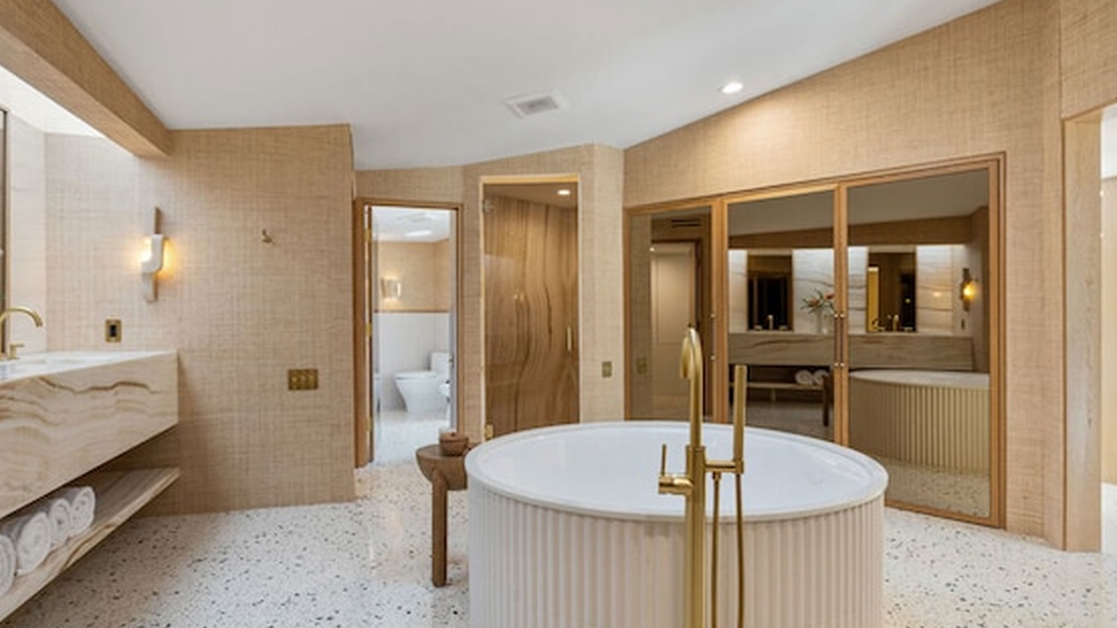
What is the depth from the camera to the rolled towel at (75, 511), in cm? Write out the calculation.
Opposite edges: (68, 487), (84, 533)
Actual span across the line of sight ≈ 18.4 cm
Span in the image = √((84 - 68)² + (533 - 487)²) = 49 px
Focal length ≈ 600 px
Depth = focal length · actual span / span in the image = 600 · 18.4 / 49 = 225.3 cm
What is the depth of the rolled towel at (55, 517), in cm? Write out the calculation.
Opposite edges: (49, 496), (64, 545)
Actual span across the line of sight ≈ 17.7 cm
Span in the image = √((64 - 49)² + (545 - 496)²) = 51 px
Depth = focal length · actual span / span in the image = 600 · 17.7 / 51 = 208.2 cm
